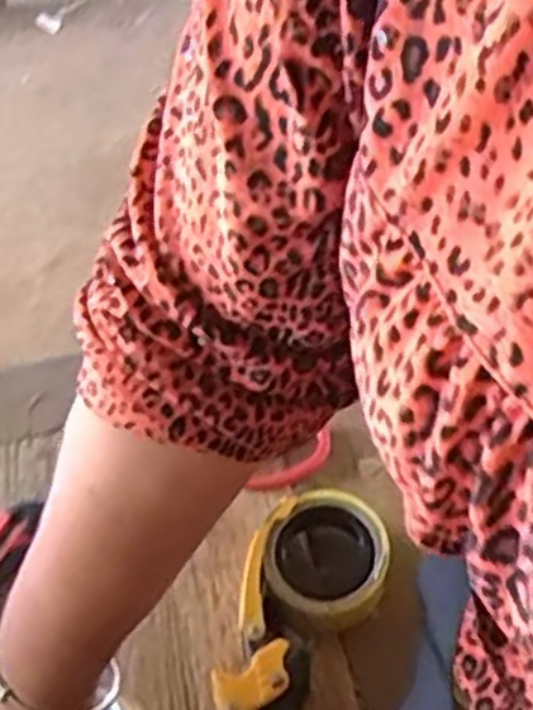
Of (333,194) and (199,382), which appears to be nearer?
(333,194)

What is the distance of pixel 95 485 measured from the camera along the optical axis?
1.263 ft

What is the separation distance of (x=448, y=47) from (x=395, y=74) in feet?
0.053

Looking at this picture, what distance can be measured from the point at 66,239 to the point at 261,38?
186.5 cm

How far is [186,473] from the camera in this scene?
38.3 centimetres

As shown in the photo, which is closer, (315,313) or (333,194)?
(333,194)

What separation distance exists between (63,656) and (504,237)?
0.311m

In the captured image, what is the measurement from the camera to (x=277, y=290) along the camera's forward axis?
30.2 cm

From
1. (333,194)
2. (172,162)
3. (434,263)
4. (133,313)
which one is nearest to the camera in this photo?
(434,263)

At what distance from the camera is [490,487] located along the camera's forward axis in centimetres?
22.0

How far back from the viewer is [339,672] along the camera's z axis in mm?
625

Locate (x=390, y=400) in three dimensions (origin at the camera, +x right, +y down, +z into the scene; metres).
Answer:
(0.036, 0.013, 0.251)

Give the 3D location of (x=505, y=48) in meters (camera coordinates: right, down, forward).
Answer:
(0.051, -0.065, 0.177)

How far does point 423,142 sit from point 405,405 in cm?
7.4

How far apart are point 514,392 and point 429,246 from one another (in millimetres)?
43

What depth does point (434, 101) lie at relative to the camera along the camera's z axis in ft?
0.665

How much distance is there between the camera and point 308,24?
217mm

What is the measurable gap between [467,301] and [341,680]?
0.476 meters

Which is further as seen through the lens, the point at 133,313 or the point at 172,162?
the point at 133,313

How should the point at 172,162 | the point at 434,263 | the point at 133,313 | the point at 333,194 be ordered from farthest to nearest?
the point at 133,313, the point at 172,162, the point at 333,194, the point at 434,263

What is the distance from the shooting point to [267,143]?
26.3cm

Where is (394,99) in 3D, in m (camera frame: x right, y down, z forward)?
(0.032, -0.063, 0.209)

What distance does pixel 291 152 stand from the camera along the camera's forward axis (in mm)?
258
